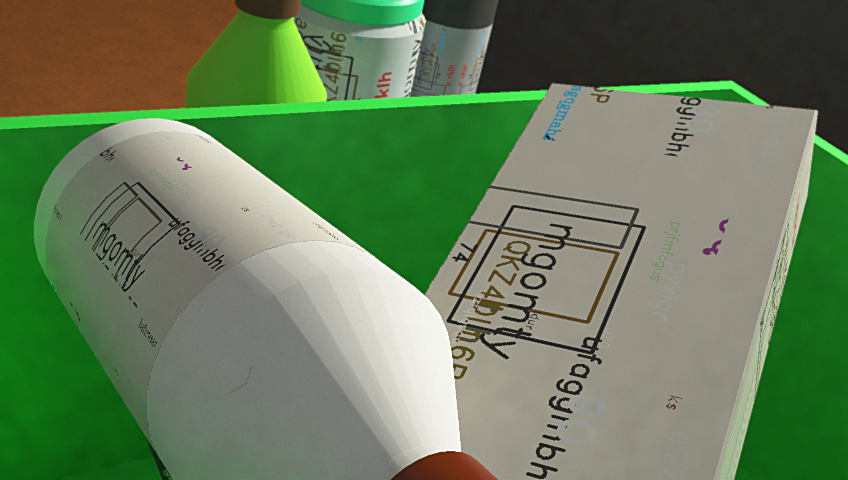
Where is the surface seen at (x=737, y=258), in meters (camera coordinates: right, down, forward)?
(0.092, 0.005, 0.279)

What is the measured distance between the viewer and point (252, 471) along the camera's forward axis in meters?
0.186

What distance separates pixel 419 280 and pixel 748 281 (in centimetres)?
19.0

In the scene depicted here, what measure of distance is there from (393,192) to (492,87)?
0.612m

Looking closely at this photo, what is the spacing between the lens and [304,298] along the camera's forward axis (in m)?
0.194

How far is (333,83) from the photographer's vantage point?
556mm

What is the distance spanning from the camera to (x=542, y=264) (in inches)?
11.44

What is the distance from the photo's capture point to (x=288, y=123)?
0.352 meters

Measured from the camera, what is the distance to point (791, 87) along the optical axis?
0.912 meters

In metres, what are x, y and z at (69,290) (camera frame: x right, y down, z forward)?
(-0.096, 0.014, 0.257)

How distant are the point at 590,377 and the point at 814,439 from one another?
0.245 m

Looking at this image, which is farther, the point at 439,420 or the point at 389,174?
the point at 389,174

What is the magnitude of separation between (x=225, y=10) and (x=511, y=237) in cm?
235.5

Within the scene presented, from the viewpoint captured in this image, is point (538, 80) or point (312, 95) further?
point (538, 80)

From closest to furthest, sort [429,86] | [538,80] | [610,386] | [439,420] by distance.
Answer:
[439,420], [610,386], [429,86], [538,80]

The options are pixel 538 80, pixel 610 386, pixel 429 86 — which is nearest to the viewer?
pixel 610 386

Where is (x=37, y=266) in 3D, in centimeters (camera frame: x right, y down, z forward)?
(-13.6, 0.9, 33.5)

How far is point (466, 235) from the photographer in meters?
0.307

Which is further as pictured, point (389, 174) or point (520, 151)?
point (389, 174)

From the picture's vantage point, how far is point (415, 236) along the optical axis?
16.46 inches

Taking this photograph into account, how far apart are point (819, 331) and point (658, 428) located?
23.4 centimetres

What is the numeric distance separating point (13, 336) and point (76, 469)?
0.081m

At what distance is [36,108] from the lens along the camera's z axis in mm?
1891
